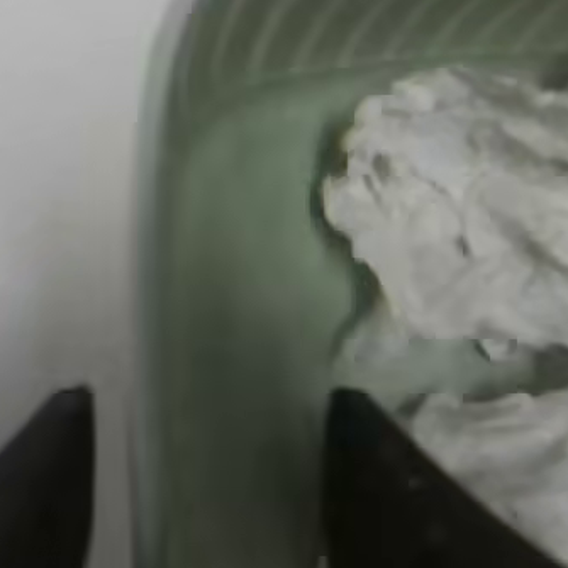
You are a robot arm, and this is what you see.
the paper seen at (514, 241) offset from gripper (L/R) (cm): right by 5.6
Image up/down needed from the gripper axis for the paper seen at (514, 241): up
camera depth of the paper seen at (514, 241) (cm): 15.2
